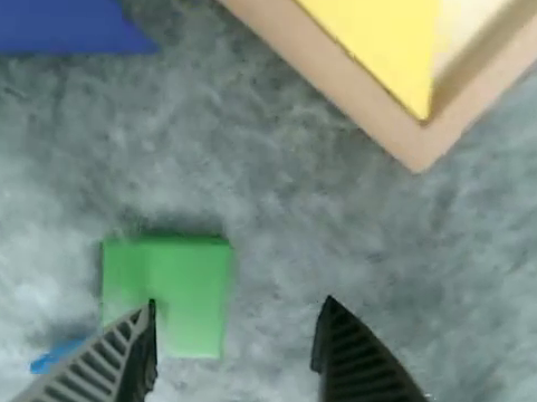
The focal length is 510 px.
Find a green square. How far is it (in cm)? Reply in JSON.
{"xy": [168, 295], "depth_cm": 15.0}
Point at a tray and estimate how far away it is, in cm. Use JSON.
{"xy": [412, 137], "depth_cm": 13.4}
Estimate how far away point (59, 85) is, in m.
0.120
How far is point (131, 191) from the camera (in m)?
0.143
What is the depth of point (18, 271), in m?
0.155
